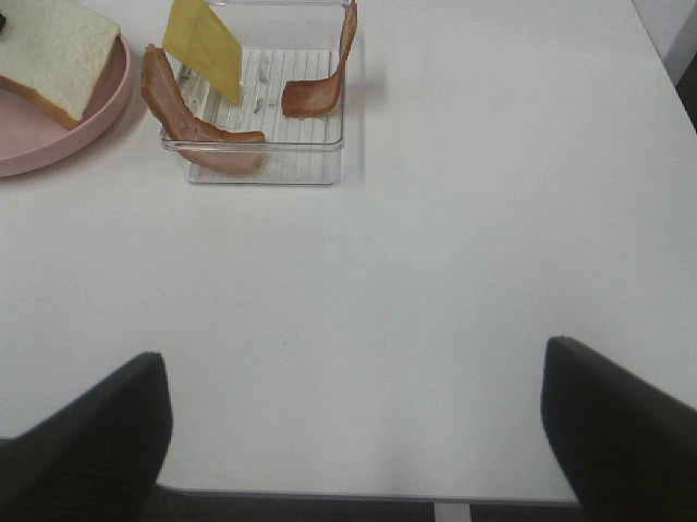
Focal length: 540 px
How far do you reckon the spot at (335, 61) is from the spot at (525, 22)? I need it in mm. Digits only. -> 198
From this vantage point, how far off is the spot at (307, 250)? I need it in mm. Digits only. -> 394
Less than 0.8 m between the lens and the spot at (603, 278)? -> Yes
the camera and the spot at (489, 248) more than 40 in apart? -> No
